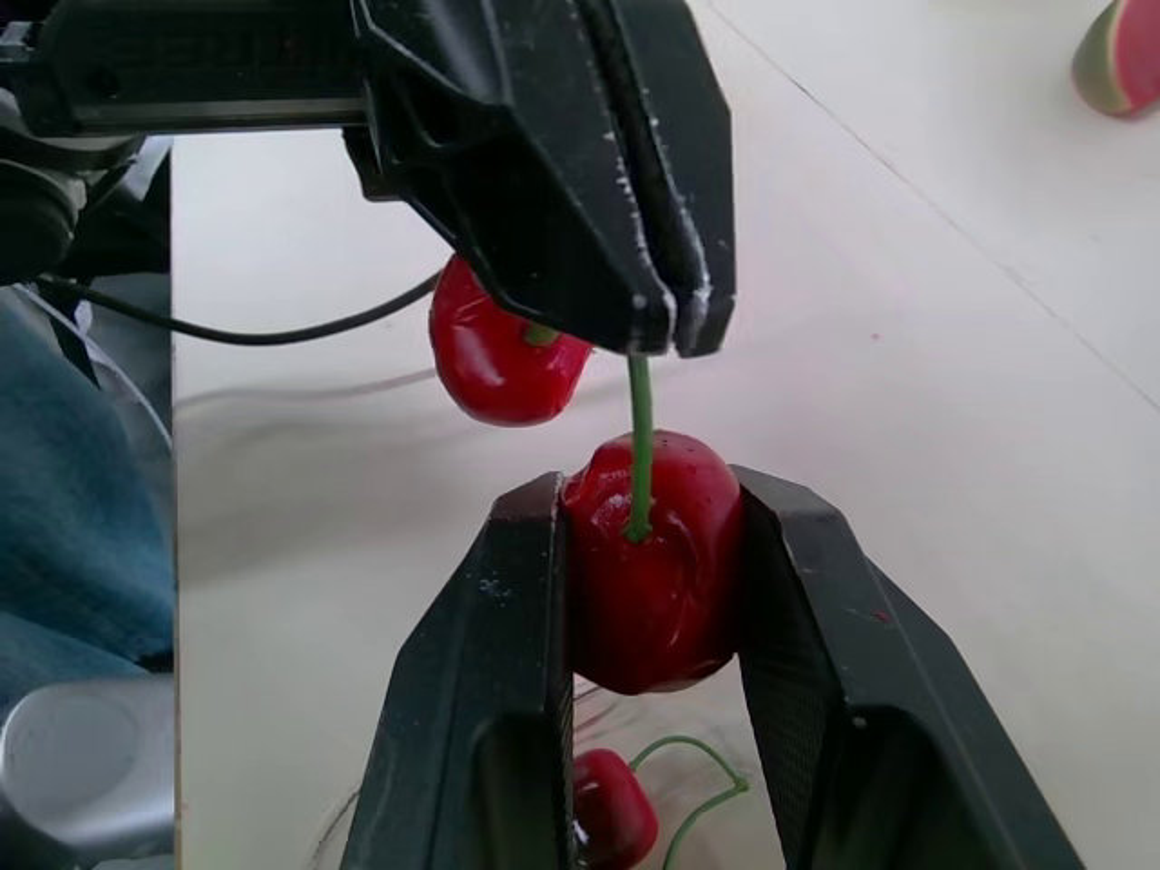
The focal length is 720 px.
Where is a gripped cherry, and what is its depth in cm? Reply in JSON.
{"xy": [649, 579], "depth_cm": 7.6}
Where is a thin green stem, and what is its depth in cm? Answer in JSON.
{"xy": [638, 435], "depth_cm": 7.7}
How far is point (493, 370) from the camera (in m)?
0.10
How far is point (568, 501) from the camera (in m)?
0.08
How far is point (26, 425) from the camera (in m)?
0.70
